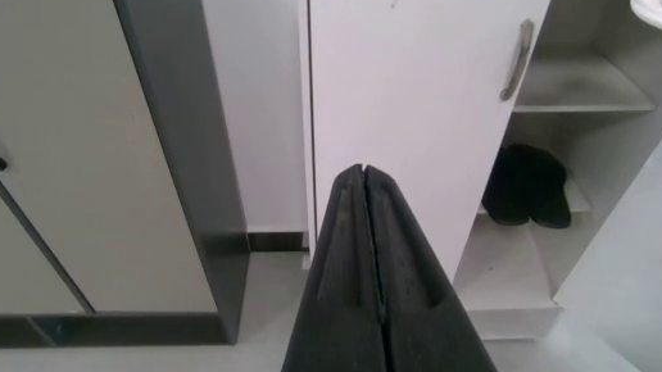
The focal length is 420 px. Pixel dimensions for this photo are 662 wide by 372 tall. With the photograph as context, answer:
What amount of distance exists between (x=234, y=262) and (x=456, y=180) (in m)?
0.542

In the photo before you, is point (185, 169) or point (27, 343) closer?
point (185, 169)

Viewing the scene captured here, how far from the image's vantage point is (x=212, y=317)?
0.852 meters

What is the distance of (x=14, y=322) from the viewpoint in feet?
2.903

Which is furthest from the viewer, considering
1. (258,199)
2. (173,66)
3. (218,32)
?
(258,199)

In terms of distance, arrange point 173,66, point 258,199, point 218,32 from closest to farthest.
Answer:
1. point 173,66
2. point 218,32
3. point 258,199

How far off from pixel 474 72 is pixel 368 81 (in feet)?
0.394

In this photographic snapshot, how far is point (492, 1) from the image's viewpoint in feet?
1.413

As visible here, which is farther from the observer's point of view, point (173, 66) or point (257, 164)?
point (257, 164)

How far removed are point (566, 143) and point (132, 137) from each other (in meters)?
0.798

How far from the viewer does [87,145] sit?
1.763ft

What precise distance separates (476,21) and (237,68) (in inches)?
18.66

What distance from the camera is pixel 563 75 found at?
67.0 cm

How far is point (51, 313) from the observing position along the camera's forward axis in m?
0.841

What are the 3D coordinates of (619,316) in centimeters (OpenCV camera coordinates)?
(52.5, 23.8, 76.3)

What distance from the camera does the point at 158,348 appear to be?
0.951 metres

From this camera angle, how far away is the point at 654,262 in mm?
671

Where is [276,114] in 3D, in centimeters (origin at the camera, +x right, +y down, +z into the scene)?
(-11.1, -14.3, 85.9)

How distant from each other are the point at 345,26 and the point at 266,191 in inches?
24.61

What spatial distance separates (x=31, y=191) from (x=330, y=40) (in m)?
0.480

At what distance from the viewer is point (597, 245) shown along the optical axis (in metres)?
0.744

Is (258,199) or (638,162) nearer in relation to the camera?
(638,162)

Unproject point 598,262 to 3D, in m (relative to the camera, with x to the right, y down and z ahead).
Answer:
(0.480, 0.138, 0.756)
